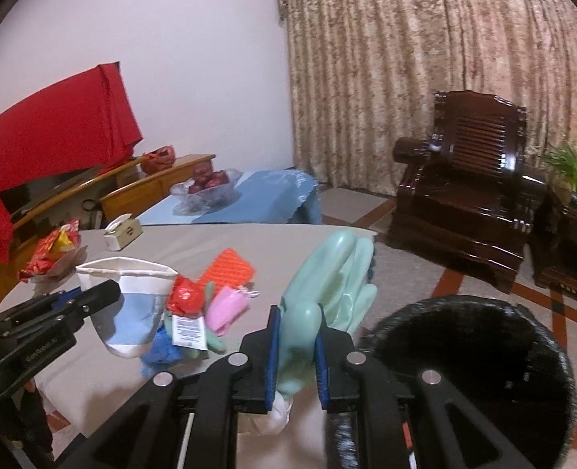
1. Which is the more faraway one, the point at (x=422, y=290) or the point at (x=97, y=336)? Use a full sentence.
Out of the point at (x=422, y=290) and the point at (x=97, y=336), the one further from the camera is the point at (x=422, y=290).
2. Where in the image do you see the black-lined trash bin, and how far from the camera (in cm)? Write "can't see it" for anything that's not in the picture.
(x=476, y=376), 26.3cm
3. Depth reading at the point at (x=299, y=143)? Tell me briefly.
The point at (x=299, y=143) is at a depth of 259.3cm.
